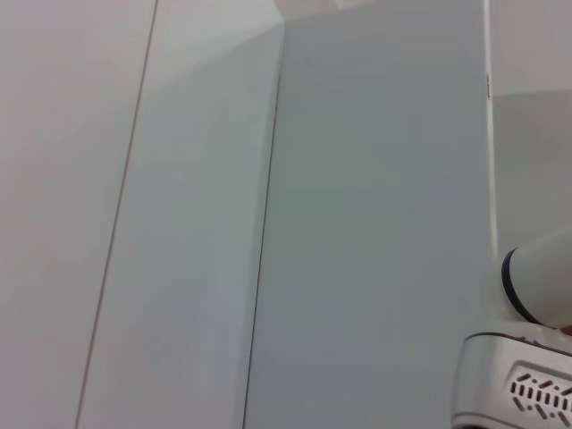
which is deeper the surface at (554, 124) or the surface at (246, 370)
surface at (554, 124)

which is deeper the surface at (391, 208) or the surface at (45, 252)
surface at (391, 208)

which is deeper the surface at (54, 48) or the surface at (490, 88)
surface at (490, 88)

